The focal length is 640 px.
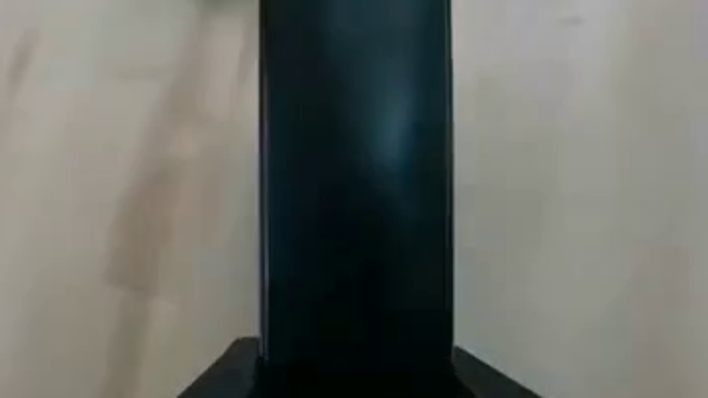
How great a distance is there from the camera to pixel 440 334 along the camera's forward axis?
0.092 m

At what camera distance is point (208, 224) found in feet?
0.587

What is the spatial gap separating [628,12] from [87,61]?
16.9 cm

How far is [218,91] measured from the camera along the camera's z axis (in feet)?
0.626

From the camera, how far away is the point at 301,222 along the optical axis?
0.090 metres

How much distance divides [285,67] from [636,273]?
142 millimetres

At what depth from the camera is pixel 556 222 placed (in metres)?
0.193

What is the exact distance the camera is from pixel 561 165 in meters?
0.198

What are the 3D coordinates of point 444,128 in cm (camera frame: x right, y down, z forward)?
(1.3, -1.0, 9.5)

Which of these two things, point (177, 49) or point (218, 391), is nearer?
point (218, 391)

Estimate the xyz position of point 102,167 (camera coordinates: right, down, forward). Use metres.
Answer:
(-0.073, -0.009, 0.180)

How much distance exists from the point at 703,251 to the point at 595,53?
0.068 meters

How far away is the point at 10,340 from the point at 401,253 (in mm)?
127

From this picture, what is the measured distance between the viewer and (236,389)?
0.083 metres

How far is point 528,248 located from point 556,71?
5.7cm

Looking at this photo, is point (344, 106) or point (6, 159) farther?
point (6, 159)

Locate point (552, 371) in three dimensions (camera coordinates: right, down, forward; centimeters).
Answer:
(5.5, 4.9, 18.1)

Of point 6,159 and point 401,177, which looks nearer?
point 401,177

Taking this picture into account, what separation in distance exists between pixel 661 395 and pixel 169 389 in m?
0.138

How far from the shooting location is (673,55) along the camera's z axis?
21.3 cm

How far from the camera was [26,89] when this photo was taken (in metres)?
0.183
